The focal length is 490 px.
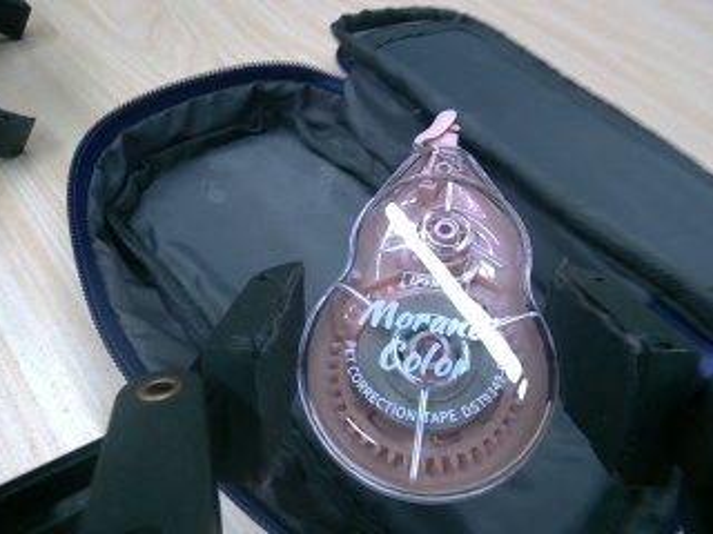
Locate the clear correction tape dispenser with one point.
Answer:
(428,334)

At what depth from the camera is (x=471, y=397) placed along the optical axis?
0.250ft

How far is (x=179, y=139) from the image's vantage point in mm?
206

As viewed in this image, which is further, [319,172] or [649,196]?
[319,172]

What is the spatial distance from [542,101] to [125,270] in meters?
0.179

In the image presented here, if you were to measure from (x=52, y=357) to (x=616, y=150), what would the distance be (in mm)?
232

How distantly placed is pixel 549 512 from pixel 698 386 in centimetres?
10.4

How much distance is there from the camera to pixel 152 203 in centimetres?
20.1

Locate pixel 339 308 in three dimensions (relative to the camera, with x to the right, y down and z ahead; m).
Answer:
(-0.003, 0.007, 0.087)

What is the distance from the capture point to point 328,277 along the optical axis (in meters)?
0.187

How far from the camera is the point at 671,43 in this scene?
267mm

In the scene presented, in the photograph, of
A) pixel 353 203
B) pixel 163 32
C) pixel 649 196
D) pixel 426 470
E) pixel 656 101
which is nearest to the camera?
pixel 426 470

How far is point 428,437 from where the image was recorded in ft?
0.249

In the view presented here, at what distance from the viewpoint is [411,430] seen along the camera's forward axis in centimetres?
7.6

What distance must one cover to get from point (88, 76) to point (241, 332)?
0.258 meters

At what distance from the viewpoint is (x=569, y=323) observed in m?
0.086

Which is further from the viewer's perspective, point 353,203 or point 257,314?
point 353,203

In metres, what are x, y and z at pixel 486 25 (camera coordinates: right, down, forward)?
(0.067, -0.123, 0.242)
